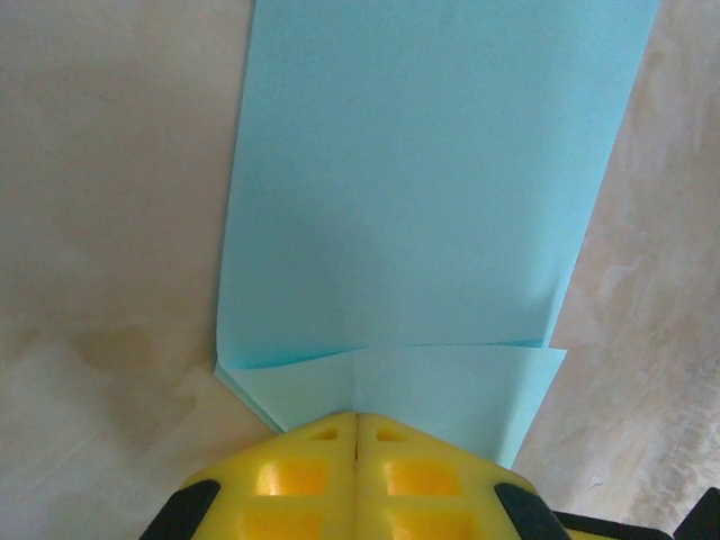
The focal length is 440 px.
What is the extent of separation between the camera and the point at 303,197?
0.235ft

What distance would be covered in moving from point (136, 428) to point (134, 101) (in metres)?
0.047

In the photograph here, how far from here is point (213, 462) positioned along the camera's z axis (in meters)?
0.077

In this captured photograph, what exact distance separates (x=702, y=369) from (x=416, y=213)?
0.841ft

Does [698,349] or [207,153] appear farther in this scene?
[698,349]

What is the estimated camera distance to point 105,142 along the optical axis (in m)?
0.054

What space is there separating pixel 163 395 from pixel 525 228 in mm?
86

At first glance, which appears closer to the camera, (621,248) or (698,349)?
(621,248)

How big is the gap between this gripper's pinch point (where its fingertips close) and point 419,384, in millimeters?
18

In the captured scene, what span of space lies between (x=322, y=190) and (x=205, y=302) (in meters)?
0.026

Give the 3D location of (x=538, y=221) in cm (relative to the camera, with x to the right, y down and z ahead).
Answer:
(4.6, -1.3, 10.9)

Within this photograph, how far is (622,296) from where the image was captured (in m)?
0.157

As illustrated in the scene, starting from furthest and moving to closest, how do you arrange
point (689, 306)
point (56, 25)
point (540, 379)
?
point (689, 306), point (540, 379), point (56, 25)

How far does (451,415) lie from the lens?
0.111 metres

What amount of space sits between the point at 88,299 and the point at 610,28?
0.410 ft

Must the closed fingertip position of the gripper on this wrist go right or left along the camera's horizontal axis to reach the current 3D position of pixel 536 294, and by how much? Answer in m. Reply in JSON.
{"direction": "right", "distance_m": 0.048}

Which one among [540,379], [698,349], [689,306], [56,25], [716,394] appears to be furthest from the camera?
[716,394]

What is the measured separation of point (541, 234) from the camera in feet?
0.364

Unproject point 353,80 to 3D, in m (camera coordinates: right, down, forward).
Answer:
(0.000, -0.031, 0.071)

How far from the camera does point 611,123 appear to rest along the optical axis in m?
0.120

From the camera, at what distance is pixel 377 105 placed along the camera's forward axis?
7.5 centimetres

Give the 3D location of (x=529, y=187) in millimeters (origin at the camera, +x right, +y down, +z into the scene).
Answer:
(41, -20, 103)

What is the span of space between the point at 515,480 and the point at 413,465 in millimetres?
16

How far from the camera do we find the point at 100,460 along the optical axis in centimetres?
6.5

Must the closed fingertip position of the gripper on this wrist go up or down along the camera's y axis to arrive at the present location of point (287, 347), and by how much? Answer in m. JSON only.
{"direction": "up", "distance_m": 0.021}

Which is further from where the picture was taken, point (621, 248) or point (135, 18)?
point (621, 248)

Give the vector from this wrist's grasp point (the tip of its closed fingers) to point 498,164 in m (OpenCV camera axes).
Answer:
(0.031, -0.058, 0.002)
